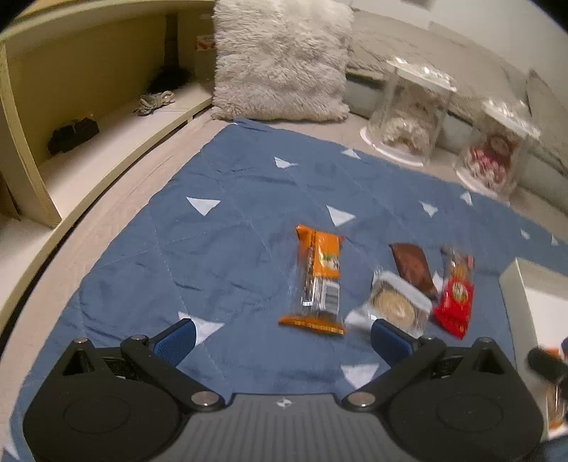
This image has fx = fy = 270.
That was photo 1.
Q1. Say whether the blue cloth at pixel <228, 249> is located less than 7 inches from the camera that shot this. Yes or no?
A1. no

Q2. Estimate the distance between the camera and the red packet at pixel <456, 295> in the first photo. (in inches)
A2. 10.9 inches

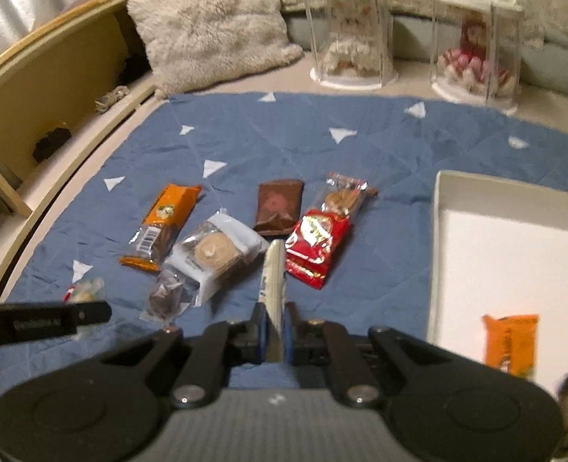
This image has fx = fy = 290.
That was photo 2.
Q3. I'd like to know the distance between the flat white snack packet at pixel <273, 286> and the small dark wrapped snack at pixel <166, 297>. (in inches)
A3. 6.9 inches

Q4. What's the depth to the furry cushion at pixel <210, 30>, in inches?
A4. 20.1 inches

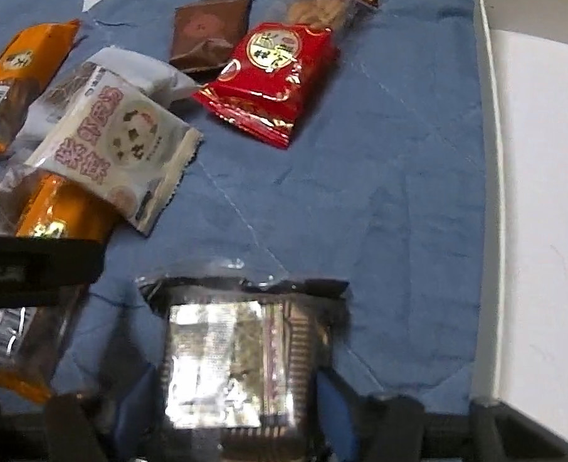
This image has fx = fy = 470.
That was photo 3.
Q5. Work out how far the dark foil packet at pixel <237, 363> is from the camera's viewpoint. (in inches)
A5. 5.1 inches

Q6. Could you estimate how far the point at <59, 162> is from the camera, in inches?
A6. 7.7 inches

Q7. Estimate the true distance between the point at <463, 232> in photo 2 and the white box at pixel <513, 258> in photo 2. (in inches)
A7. 2.5 inches

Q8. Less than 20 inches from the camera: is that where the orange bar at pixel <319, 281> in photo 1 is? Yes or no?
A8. yes

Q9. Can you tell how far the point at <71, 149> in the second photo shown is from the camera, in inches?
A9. 20.6 inches

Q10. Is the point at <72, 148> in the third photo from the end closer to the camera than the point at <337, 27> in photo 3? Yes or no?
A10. no

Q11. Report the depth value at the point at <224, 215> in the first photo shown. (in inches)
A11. 12.4 inches

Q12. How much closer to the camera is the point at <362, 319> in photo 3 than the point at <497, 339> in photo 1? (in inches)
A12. 2.7 inches

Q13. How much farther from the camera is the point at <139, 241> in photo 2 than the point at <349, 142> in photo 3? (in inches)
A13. 2.4 inches

